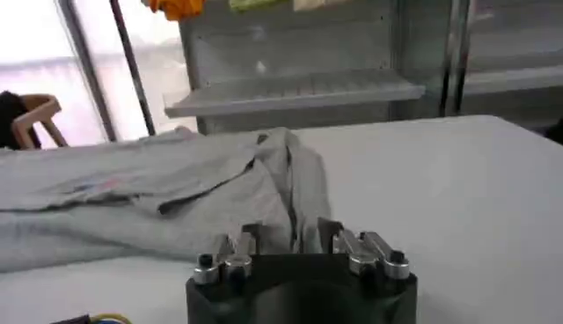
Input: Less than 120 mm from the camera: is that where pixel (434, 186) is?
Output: No
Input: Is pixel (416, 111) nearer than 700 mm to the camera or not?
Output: No
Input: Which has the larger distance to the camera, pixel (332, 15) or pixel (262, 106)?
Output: pixel (332, 15)
